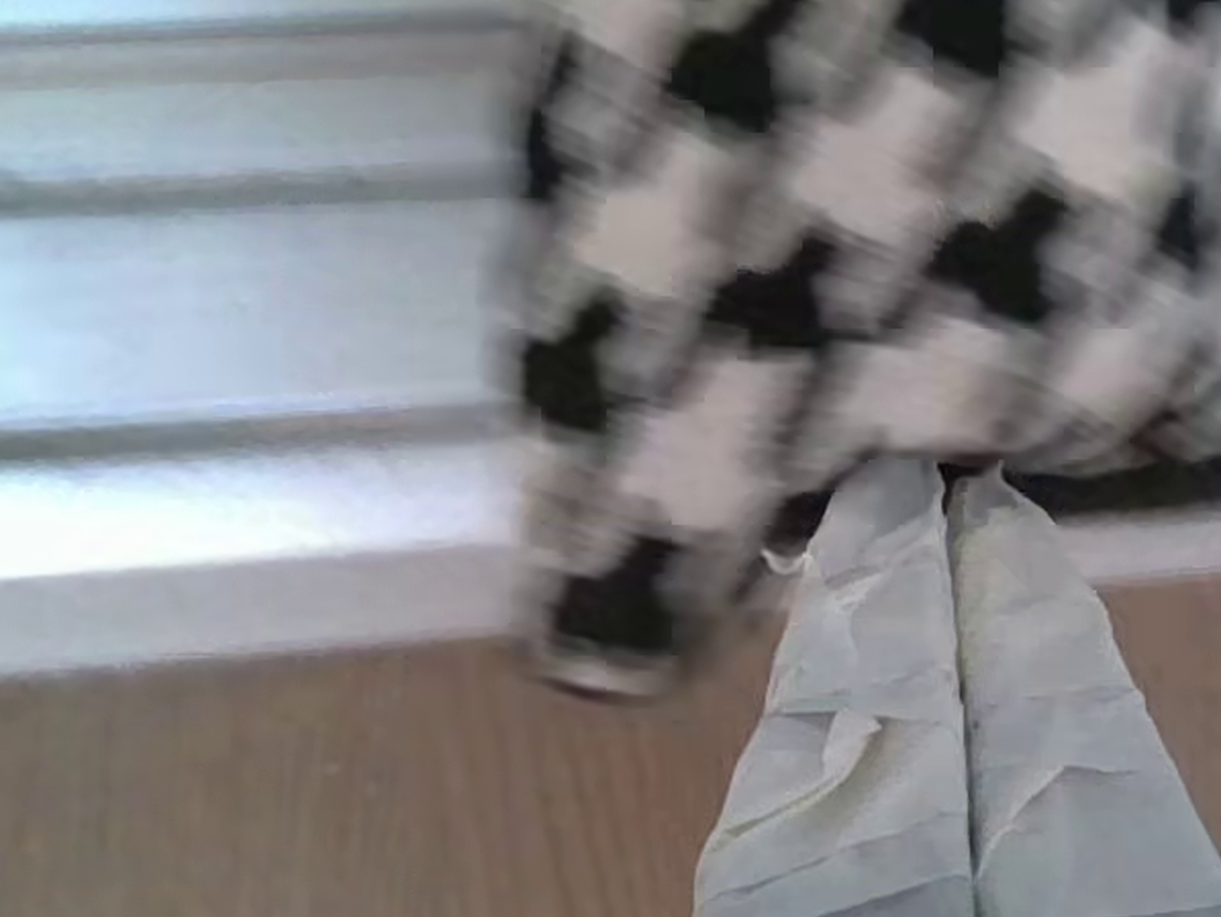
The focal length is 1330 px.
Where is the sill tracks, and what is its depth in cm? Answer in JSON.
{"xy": [29, 297], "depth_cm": 21.3}
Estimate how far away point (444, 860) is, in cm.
28.1
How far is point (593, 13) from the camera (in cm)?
11.8
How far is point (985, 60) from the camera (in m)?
0.117
